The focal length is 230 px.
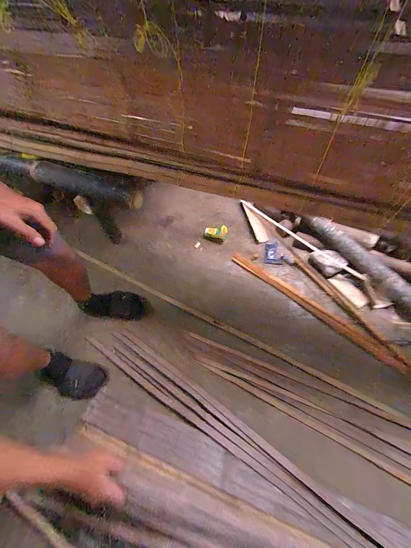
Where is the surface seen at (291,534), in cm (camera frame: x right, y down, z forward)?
(22.0, 66.4, 58.8)

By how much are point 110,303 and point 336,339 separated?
0.92 meters

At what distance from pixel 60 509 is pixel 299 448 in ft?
2.34

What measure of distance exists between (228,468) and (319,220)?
97.5 centimetres

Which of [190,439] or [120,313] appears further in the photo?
[120,313]

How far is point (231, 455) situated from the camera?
69.2 cm

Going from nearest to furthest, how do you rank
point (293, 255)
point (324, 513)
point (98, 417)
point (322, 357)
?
1. point (324, 513)
2. point (98, 417)
3. point (322, 357)
4. point (293, 255)

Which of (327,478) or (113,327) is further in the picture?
(113,327)

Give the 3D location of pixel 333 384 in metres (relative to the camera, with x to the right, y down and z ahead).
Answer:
(0.445, 0.382, 0.800)

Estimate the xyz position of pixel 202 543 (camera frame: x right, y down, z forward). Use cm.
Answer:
(-0.7, 68.1, 58.2)

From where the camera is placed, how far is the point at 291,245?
1.06m

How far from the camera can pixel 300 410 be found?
2.498 feet

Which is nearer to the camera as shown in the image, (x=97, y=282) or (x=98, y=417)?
(x=98, y=417)

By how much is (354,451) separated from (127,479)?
0.69m

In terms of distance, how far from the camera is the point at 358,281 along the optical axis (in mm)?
946

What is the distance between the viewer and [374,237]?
0.97 m

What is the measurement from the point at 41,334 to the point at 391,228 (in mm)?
1449

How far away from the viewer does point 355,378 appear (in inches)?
32.00

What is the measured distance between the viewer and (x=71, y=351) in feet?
2.90

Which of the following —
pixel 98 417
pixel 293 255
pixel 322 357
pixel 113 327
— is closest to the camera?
pixel 98 417

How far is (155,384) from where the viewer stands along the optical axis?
2.711ft

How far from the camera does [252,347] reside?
2.869ft

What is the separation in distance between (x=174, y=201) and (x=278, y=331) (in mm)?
916
